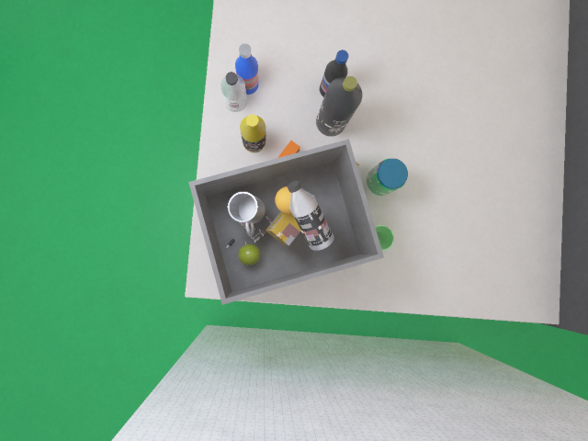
Query: Let me know the depth of the spot at column 368, row 173. In centimeters, please. Just the number.
Result: 134
Query: Please tell me whether the bottle @ column 338, row 106 or the spot at column 323, row 94 is farther from the camera.
Result: spot at column 323, row 94
Query: So how far away from us is the mug @ column 245, row 209 in this picture, in centimeters? Just the number.
Result: 125
Query: is the spot at column 310, row 183 more distant from the lens than the spot at column 76, row 231
Yes or no?
Result: No
Query: Depth of the spot at column 288, row 350 from the viewer, in centimeters? Just the number.
Result: 160
Query: I'm wondering how far the spot at column 76, row 231 is from the bottle @ column 338, row 106. In centimeters, please. Just the number.
Result: 141
Query: So how far away from us is the spot at column 382, row 57 in this picture, in centimeters? Just the number.
Result: 139
Query: Distance of the spot at column 340, row 183 from the lens, in centimeters? Just the number.
Result: 132
